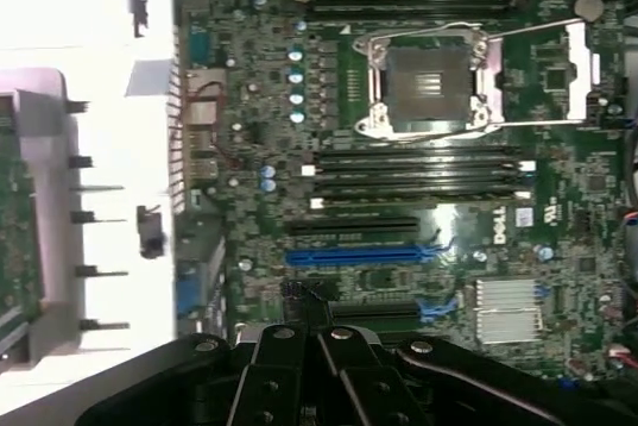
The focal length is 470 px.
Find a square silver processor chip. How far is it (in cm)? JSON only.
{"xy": [429, 80], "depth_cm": 32.0}
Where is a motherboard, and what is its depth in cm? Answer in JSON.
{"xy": [397, 133], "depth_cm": 32.1}
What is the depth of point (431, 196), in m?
0.324
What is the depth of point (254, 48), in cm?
31.7
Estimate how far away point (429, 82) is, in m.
0.320
